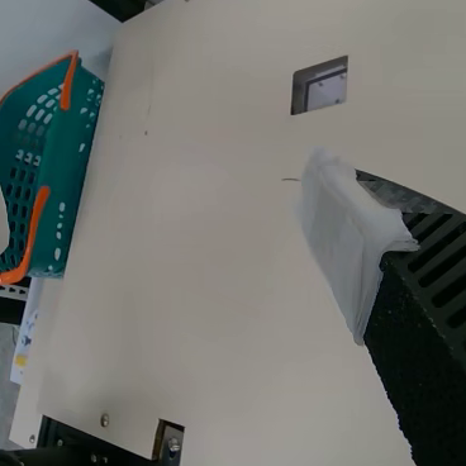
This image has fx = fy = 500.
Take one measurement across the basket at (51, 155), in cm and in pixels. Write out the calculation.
Actual size ≈ 37.7 cm
Opposite edges: (9, 283), (56, 60)
Size in pixels = √((56 - 9)² + (283 - 60)²) = 228 px
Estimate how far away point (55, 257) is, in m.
0.735
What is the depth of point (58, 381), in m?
0.646
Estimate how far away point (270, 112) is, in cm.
52.2
